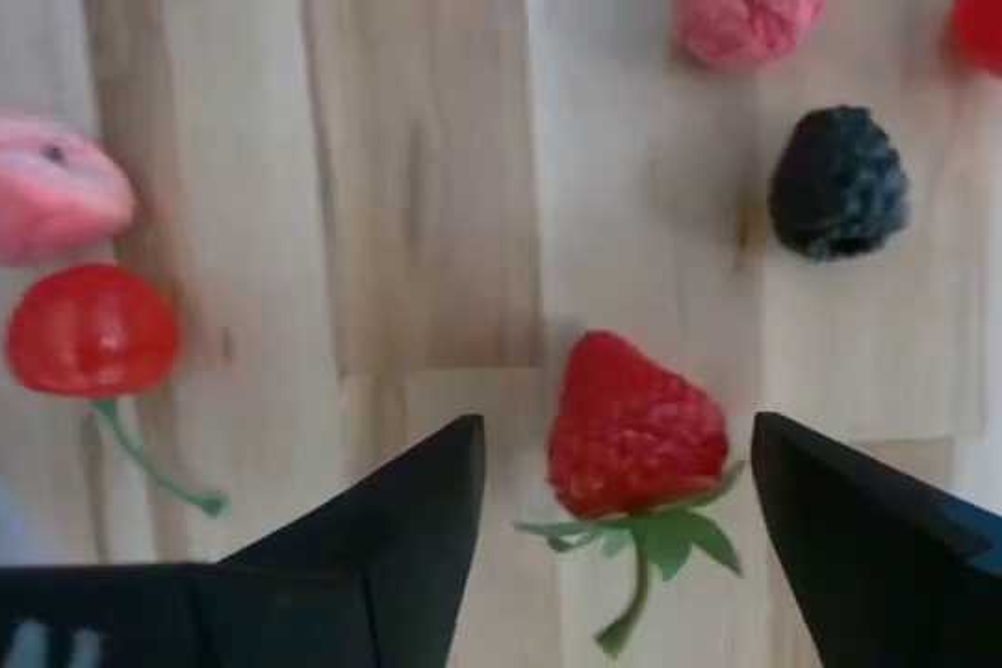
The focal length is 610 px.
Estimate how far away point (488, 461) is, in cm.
12.5
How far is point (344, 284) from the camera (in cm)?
12.2
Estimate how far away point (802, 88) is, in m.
0.116
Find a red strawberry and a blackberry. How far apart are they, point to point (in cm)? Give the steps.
Red strawberry: pixel (633, 431), depth ≈ 9.7 cm
Blackberry: pixel (837, 180), depth ≈ 10.1 cm
Offset across the image ≈ 5.4 cm
Depth offset = 10.1 − 9.7 = 0.4 cm
Straight-line distance = √(offset across the image² + depth offset²) = √(5.4² + 0.4²) = 5.4 cm
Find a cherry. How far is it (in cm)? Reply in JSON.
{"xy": [91, 329], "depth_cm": 10.6}
